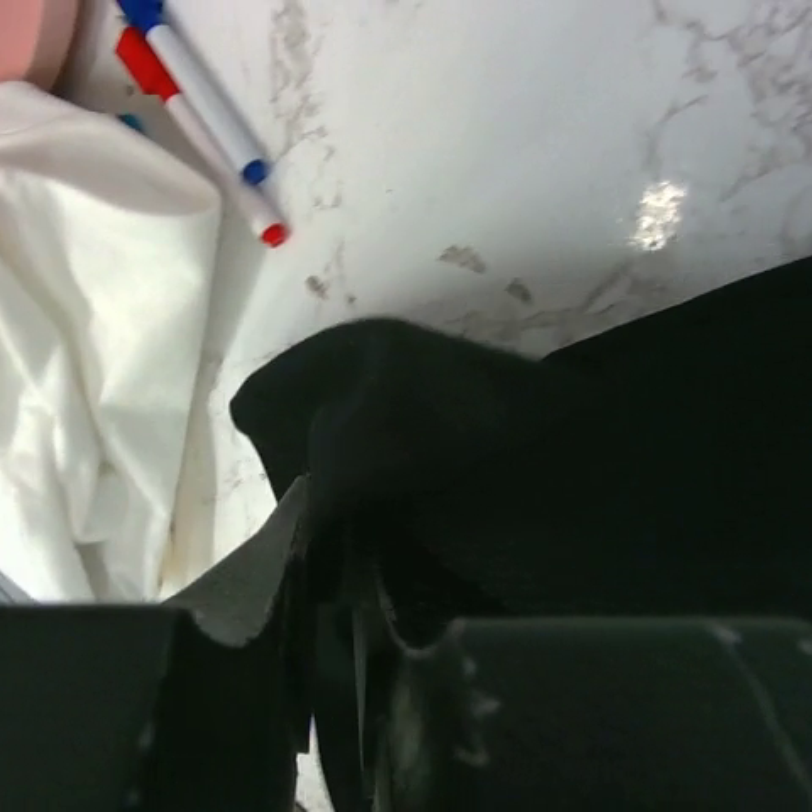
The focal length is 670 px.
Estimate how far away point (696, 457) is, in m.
0.17
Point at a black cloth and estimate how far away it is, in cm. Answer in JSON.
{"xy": [672, 466], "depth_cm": 17.0}
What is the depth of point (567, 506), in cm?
17.8
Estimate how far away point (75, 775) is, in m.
0.03
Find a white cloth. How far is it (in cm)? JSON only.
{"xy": [2, 254], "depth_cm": 23.8}
